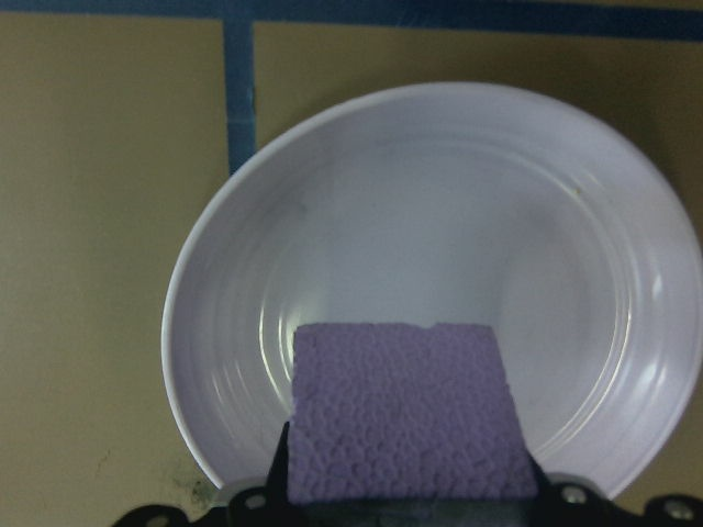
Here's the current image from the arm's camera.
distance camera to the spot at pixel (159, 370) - 21.6 cm
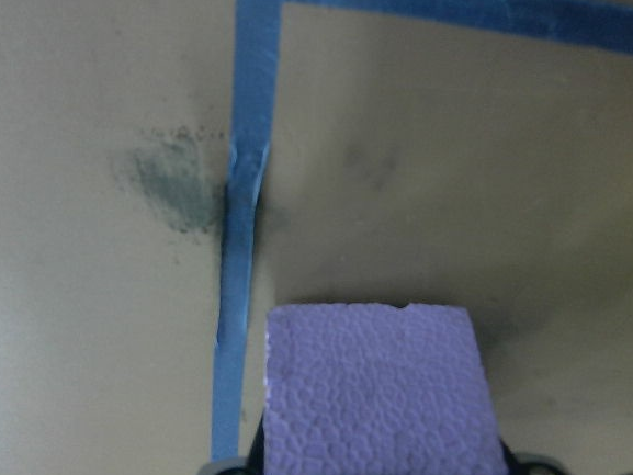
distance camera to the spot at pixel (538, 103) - 12.3 cm
